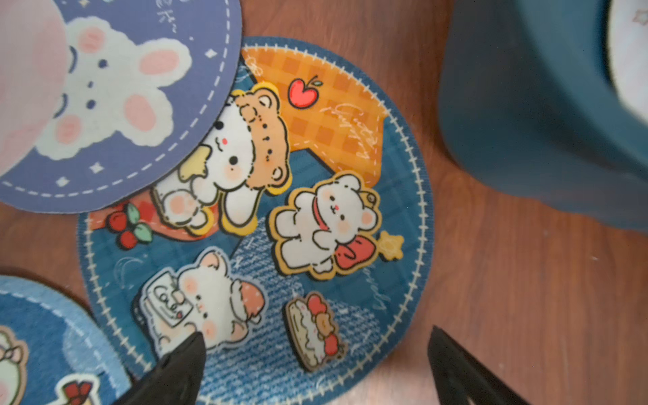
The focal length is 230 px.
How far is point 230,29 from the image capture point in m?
0.125

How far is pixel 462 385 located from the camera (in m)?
0.072

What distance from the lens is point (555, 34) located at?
1.87 inches

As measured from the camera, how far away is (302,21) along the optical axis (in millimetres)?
129

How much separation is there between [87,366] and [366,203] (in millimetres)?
154

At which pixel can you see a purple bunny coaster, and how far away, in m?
(116, 87), 0.122 m

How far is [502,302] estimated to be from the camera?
11.1cm

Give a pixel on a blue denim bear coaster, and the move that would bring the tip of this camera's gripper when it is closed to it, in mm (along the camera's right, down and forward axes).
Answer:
[256,217], offset (-32, -45, 20)

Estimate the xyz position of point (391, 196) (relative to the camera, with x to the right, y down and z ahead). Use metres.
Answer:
(0.037, -0.005, 0.115)

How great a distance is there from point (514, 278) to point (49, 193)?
239mm

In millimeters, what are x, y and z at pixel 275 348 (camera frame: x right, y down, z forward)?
(-21, 63, 109)

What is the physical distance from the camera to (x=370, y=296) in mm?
110

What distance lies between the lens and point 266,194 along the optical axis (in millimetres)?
117

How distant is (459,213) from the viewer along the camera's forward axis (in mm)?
115

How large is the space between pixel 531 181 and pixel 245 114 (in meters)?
0.128
